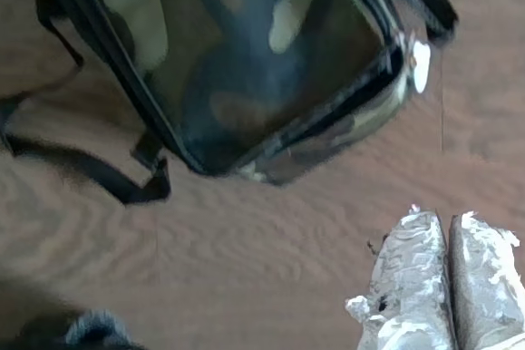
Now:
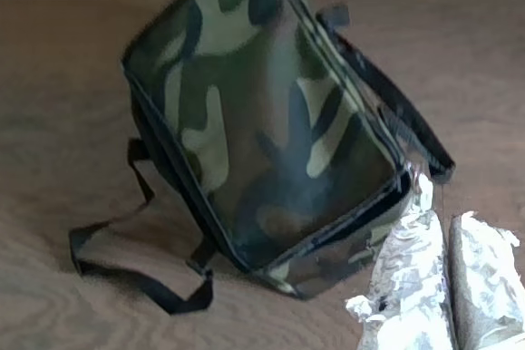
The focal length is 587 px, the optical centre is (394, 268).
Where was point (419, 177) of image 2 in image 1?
[413, 46]
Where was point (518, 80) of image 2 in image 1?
out of view
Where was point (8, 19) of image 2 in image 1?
out of view
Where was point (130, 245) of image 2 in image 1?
[67, 117]
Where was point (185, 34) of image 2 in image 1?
out of view
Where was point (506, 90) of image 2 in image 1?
out of view
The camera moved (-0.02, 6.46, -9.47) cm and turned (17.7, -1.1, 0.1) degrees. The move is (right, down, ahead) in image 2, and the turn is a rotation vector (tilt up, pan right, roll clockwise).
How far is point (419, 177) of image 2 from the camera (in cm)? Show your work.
Match in image 1: (413, 46)
Lens distortion: small
With the camera's turn undone = (413, 46) rotated by (-17.7, 1.1, -0.1) degrees = (423, 237)
Shift in y = 237 - 177 = 60 px
Pixels from centre = 237 - 268 = -31 px
Depth = (focal length * move down - pixels from centre * move ahead) / shift = (587 * 6.46 - (-31) * (-9.47)) / 60 = (3792.02 - 293.57) / 60 = 3498.45 / 60 = 58.3 cm
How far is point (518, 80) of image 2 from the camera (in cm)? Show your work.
Match in image 1: out of view, so can't triangulate
Depth ~ 74.5 cm
